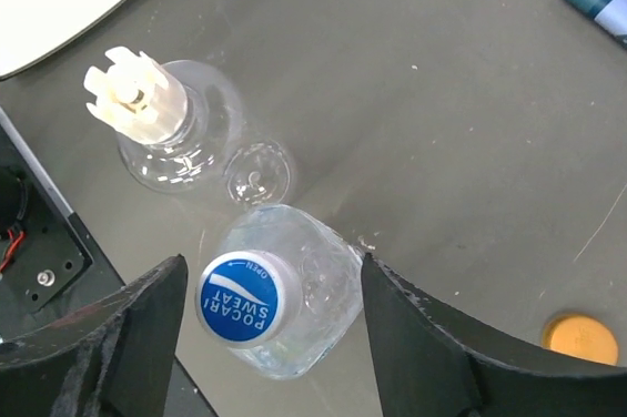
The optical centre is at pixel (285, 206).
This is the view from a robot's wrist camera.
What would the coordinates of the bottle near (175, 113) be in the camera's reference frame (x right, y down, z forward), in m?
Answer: (-0.044, -0.038, 0.177)
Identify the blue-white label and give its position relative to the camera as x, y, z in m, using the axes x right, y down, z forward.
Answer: (-0.014, 0.026, 0.130)
